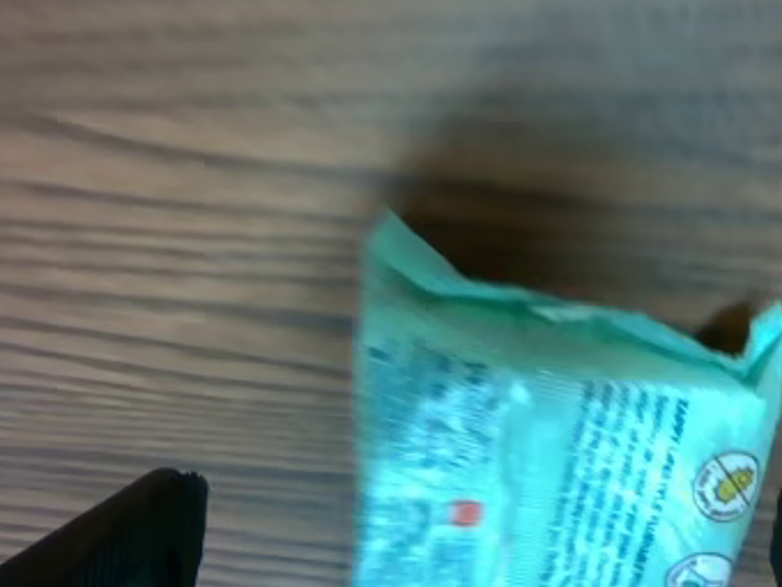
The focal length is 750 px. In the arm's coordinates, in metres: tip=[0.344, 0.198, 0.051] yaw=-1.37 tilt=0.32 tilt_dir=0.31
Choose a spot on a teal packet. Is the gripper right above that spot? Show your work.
Teal packet: pixel (569, 433)
Going straight down, the gripper lands at: (497, 449)
Error right in the picture ≈ 0.011 m
Error up in the picture ≈ 0.003 m
Picture right, in the arm's axes = (cos(yaw), sin(yaw)) = (cos(-1.37), sin(-1.37)) = (0.199, -0.980)
Picture up, in the arm's axes = (-sin(yaw), cos(yaw)) = (0.980, 0.199)
Move = error right * picture right + error up * picture up = 0.011 * (0.199, -0.980) + 0.003 * (0.980, 0.199) = (0.005, -0.010) m
New position = tip + move = (0.344, 0.198) + (0.005, -0.010) = (0.349, 0.188) m
Length of the move = sqrt(0.005^2 + (-0.010)^2) = 0.011 m
Lined up (within 0.02 m)? 0.011 < 0.02, so yes
